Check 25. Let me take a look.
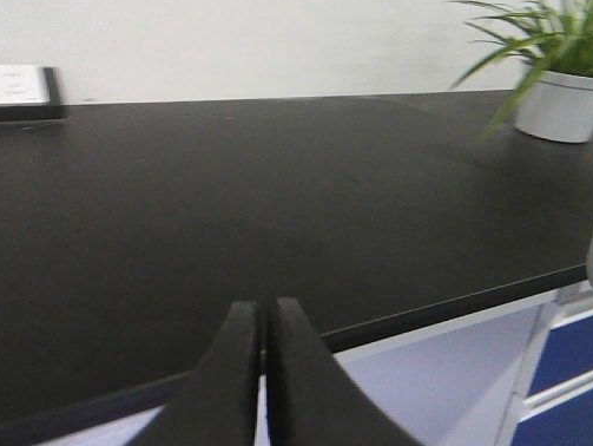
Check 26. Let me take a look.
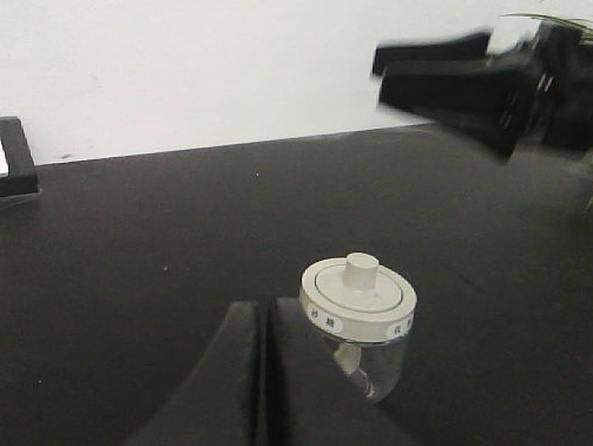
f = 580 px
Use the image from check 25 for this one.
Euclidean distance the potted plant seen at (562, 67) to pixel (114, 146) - 80.7 cm
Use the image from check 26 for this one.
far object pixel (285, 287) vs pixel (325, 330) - pixel (285, 287)
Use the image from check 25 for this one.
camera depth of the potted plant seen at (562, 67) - 107.9 cm
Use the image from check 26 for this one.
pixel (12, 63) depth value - 67.2 cm
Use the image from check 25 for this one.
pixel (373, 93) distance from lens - 137.8 cm
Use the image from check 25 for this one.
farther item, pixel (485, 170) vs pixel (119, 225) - pixel (485, 170)
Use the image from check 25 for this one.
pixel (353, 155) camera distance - 93.5 cm
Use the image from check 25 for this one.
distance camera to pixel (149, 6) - 100.6 cm
